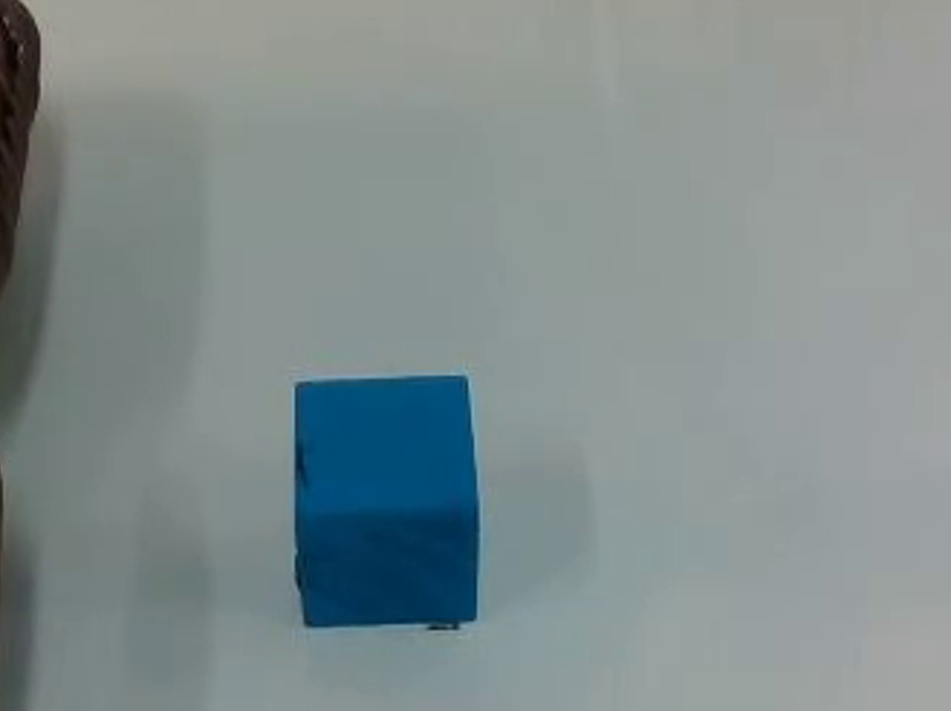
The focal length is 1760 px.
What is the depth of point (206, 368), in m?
0.559
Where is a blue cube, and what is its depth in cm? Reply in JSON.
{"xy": [385, 484], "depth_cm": 45.7}
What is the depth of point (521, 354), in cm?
55.3
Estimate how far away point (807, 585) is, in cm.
48.6
